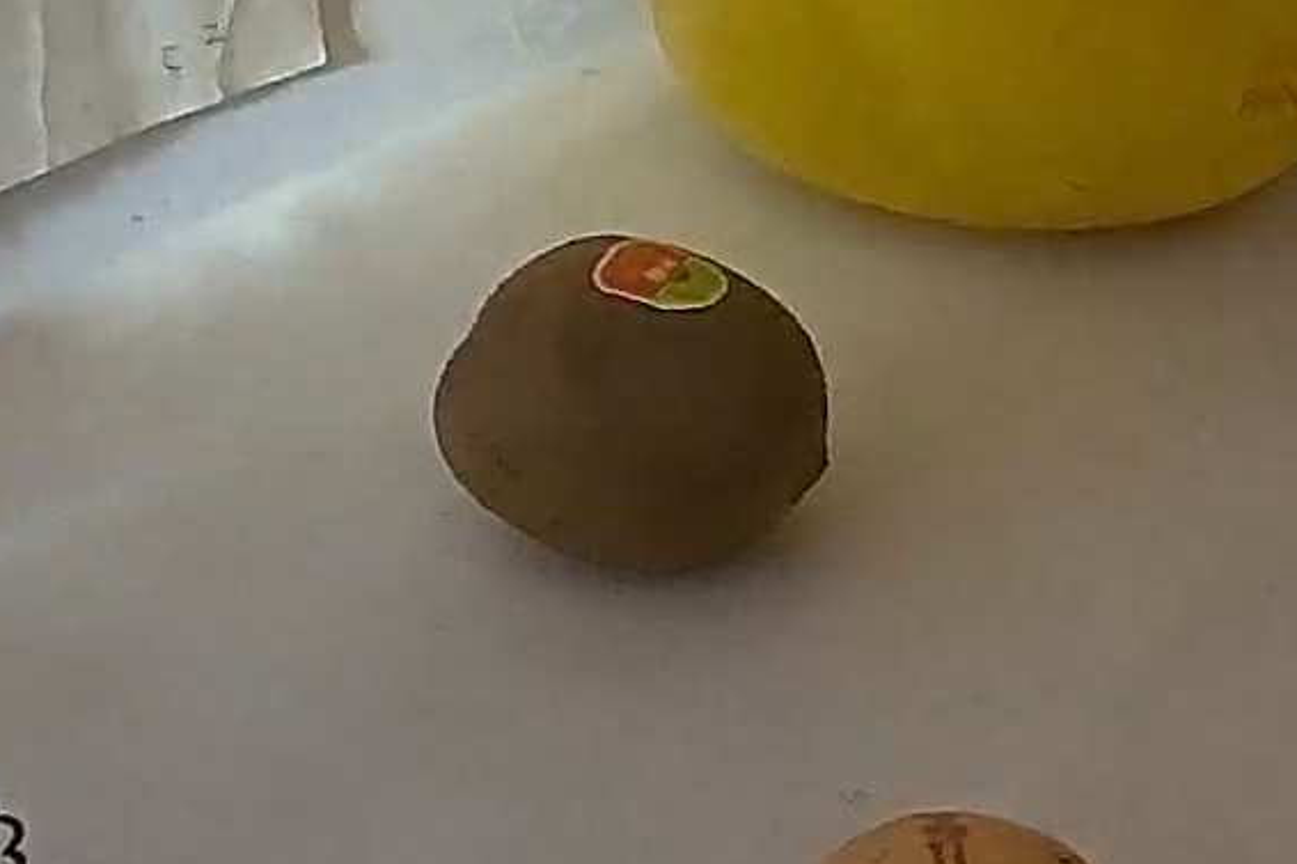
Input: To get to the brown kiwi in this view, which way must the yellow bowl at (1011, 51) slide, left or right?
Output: left
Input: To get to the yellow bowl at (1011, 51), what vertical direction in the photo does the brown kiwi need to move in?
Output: up
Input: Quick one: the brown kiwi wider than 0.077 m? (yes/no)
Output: no
